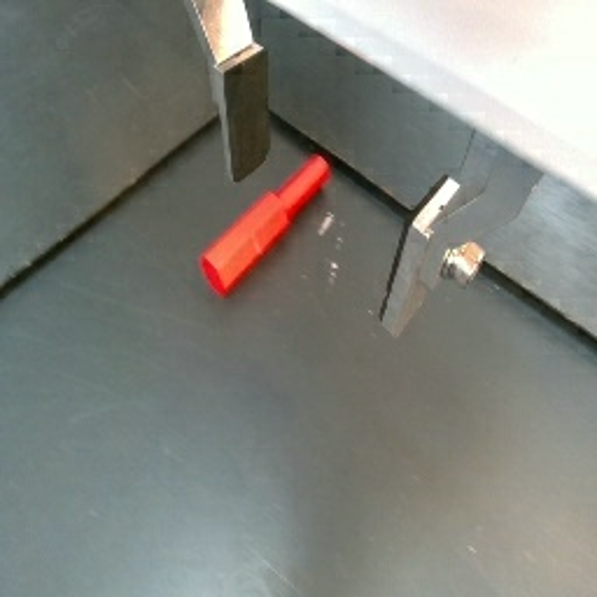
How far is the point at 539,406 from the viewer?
0.189 metres

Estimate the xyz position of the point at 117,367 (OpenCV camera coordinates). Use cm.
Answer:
(-9.5, 2.7, 19.8)

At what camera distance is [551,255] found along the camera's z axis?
0.680 feet

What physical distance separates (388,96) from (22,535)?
27.4 cm

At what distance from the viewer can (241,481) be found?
0.564 ft

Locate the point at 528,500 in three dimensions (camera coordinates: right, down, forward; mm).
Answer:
(111, 70, 169)

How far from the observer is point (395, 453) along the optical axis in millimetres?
178

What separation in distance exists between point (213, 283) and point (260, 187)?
0.074 metres

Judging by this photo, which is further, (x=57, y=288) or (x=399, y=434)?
(x=57, y=288)

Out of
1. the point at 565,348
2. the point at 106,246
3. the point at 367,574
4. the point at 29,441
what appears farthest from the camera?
the point at 106,246

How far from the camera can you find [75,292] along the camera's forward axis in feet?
0.722

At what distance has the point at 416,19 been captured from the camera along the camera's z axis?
7.1cm

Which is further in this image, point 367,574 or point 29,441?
point 29,441

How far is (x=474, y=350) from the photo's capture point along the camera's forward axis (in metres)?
0.204

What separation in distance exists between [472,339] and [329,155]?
5.64 inches

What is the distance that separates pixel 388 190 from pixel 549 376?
0.413 ft

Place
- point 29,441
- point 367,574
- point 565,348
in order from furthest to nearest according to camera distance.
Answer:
point 565,348 → point 29,441 → point 367,574

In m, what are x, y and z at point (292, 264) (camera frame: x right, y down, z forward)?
(0.001, -0.017, 0.231)

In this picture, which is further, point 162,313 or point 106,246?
point 106,246

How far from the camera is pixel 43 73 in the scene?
222 mm

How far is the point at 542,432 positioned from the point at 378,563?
100 mm

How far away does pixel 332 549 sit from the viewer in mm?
159

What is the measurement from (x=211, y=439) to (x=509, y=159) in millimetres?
153
